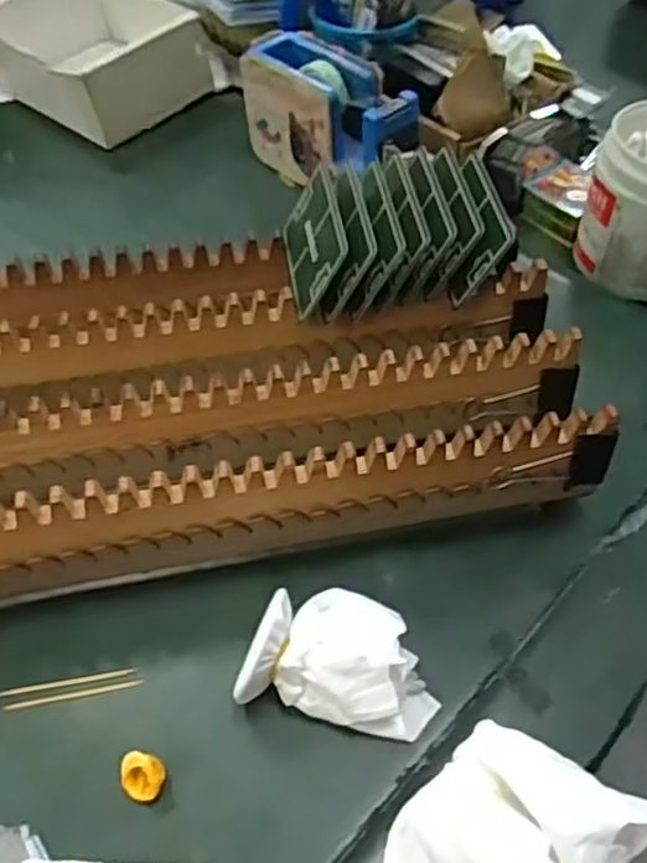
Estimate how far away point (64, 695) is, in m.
0.373
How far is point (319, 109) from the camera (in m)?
0.550
